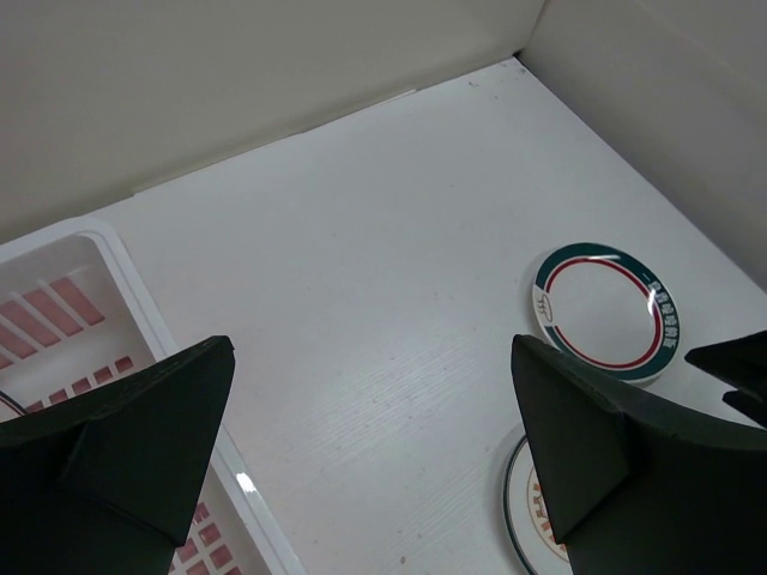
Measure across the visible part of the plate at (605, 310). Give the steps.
Real span ≈ 17.7 cm
Edges: (537, 274), (678, 344)
Span in the image = √((678 − 537)² + (344 − 274)²) = 157 px
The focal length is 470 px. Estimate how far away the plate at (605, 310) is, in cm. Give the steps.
Depth = focal length × real span ÷ span in the image = 470 × 17.7 ÷ 157 = 53.0 cm
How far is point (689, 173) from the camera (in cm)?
65.9
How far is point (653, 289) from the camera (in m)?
0.56
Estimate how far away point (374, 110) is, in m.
0.66
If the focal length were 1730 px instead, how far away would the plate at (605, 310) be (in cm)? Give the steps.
Depth = focal length × real span ÷ span in the image = 1730 × 17.7 ÷ 157 = 195.0 cm
